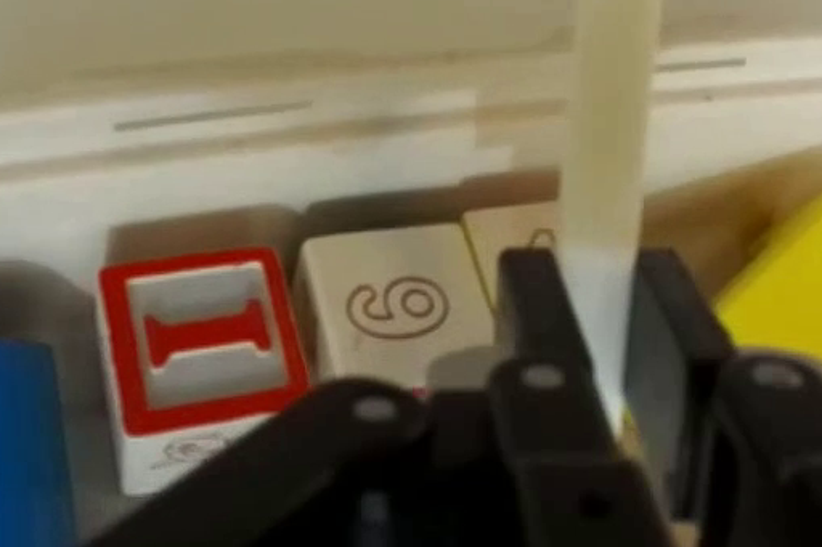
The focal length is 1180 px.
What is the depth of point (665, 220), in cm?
26.4
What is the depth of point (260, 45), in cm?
25.1
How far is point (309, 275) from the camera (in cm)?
23.3
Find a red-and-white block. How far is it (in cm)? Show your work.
Pixel: (207, 372)
Edge pixels: (106, 382), (301, 356)
Size in pixels = sqrt((301 - 106)^2 + (382 - 356)^2) = 197 px
Real size: about 3.7 cm
Distance from the camera = focal length * real size / size in pixels = 1180 * 3.7 / 197 = 22.2 cm
